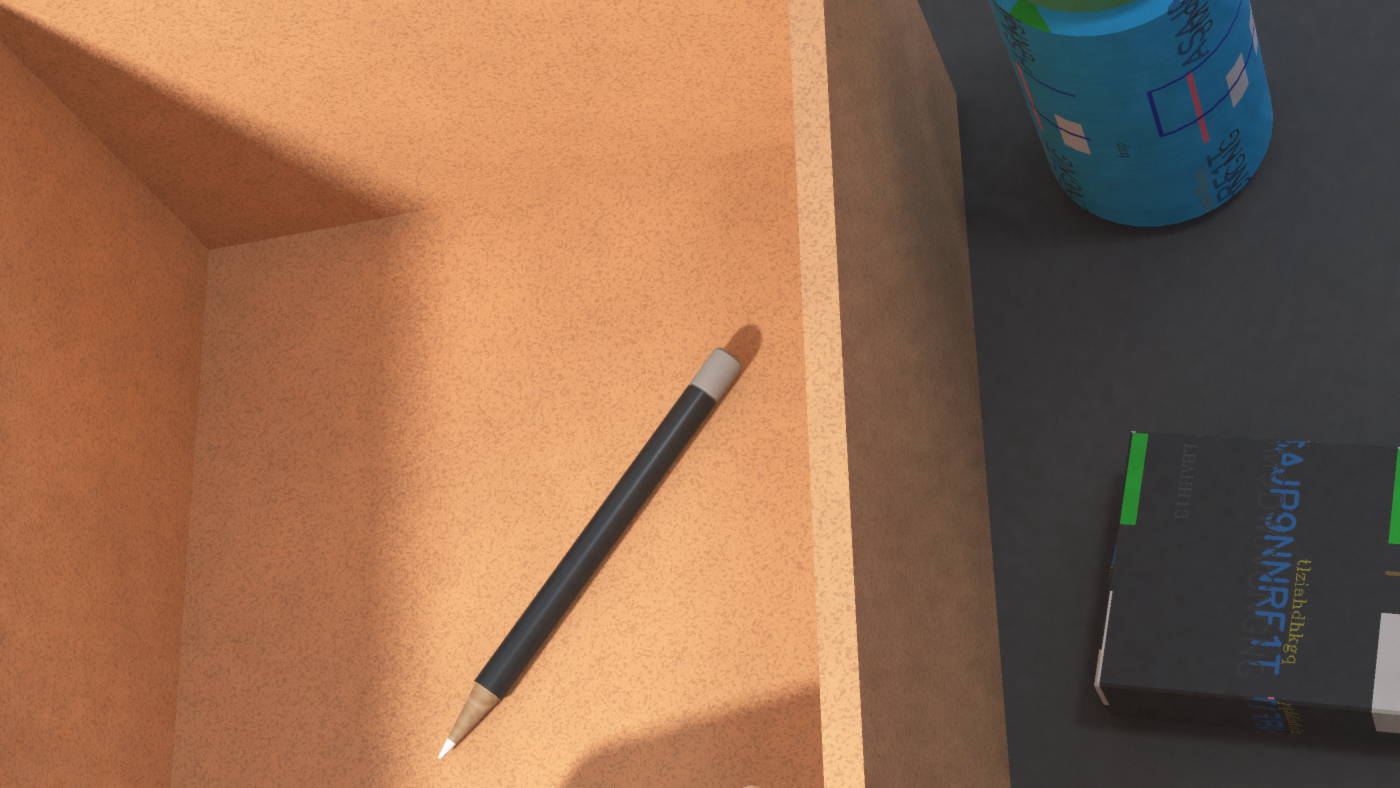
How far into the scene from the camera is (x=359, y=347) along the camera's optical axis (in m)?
0.815

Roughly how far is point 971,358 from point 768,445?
6.5cm

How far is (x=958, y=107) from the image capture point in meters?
0.788

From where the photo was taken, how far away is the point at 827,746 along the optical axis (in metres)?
0.531

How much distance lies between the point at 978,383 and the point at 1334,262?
0.106m

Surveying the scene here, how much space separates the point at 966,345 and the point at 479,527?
0.157m

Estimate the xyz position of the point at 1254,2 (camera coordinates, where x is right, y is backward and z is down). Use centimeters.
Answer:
(16.6, -77.2, -11.7)

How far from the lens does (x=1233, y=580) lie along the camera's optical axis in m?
0.670

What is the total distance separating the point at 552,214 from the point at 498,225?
0.018 meters

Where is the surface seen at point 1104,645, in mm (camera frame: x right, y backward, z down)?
(106, -674, 66)

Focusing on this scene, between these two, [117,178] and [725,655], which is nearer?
[725,655]

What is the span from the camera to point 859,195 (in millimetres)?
616

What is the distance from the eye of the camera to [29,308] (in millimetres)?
732

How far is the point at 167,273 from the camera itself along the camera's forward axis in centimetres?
81.8

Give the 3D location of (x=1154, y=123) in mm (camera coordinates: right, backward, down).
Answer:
(122, -694, -73)

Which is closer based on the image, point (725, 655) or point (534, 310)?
point (725, 655)

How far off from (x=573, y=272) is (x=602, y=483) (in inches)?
2.92

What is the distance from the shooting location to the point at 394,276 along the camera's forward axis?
82.2cm

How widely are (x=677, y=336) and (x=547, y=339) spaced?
43 millimetres

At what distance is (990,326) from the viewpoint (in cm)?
75.3
